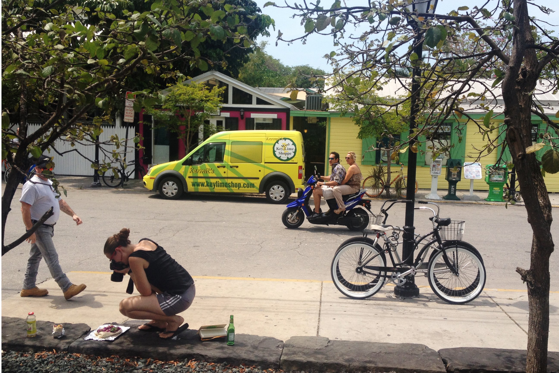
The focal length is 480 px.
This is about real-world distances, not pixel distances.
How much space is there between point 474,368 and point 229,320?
249 cm

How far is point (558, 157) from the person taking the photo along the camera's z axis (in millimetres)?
2840

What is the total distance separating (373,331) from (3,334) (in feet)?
11.2

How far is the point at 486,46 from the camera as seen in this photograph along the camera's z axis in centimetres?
1191

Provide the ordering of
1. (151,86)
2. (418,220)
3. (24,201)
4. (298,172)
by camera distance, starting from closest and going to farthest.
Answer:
1. (24,201)
2. (418,220)
3. (298,172)
4. (151,86)

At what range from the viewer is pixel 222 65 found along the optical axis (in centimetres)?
439

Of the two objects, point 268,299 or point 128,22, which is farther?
point 268,299

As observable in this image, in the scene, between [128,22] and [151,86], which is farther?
[151,86]

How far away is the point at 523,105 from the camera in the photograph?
3.27 metres

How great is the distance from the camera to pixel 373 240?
6043mm

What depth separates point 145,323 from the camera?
4.76 meters

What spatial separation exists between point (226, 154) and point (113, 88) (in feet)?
36.8

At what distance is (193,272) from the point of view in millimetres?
7141

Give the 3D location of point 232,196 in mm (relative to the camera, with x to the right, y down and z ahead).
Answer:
(-1587, 347, 16312)

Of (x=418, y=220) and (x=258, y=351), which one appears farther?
(x=418, y=220)

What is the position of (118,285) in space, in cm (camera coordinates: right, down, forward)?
(-214, 132, 641)

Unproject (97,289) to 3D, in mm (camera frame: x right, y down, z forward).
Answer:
(-2352, 1324, 6227)

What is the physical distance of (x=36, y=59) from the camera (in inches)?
141

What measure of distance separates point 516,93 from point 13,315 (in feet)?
17.1

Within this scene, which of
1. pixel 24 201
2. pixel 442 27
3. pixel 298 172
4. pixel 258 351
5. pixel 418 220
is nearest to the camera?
pixel 442 27

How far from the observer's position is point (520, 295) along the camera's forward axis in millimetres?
6254

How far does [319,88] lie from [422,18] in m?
1.12

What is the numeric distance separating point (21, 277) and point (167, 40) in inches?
187
